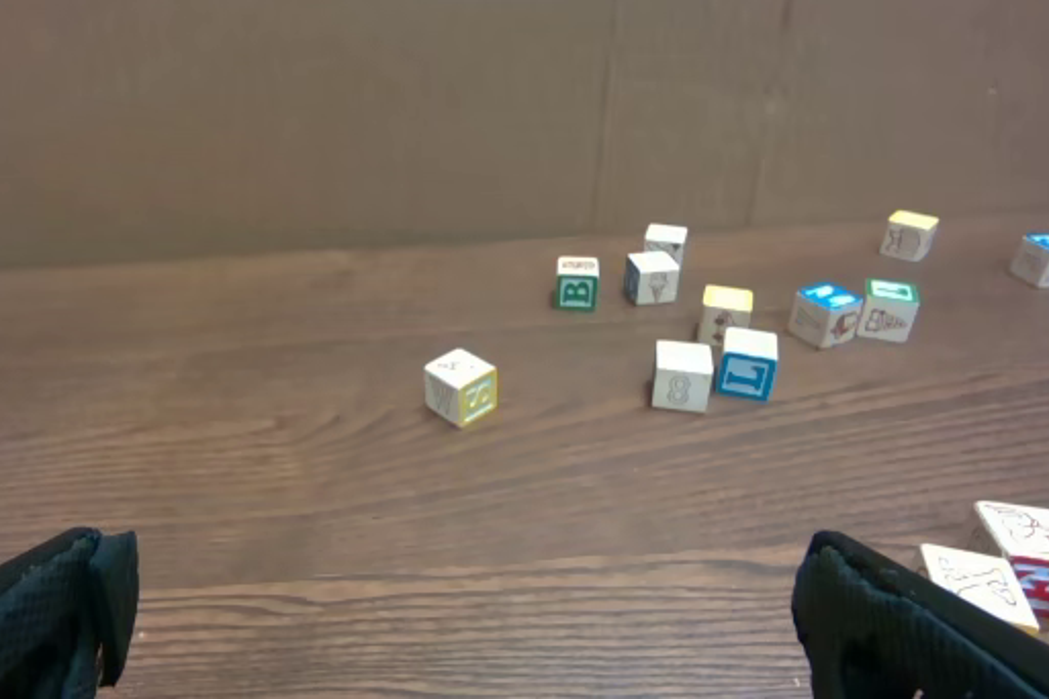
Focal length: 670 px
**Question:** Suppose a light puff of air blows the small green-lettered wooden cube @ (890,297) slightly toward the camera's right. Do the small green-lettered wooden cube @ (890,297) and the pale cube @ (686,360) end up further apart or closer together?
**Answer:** Further apart

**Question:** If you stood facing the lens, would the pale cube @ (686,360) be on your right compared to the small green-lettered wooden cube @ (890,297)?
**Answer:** Yes

